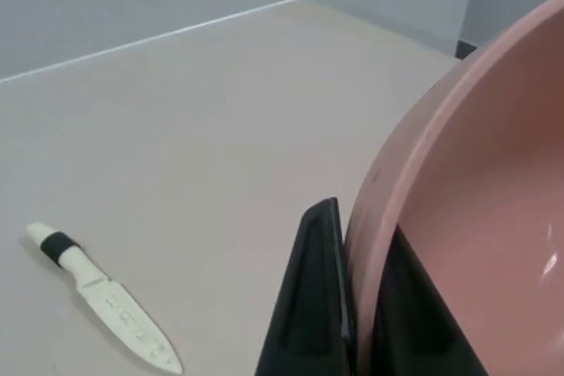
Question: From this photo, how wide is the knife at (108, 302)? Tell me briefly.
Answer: I'd put it at 2.7 cm.

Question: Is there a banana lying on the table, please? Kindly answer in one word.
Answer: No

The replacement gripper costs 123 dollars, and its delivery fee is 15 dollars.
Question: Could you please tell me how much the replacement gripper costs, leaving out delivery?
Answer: 123 dollars

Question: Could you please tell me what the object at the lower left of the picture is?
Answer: A white knife

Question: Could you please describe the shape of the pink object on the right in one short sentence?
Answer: It is rounded and hollow with a curved rim.

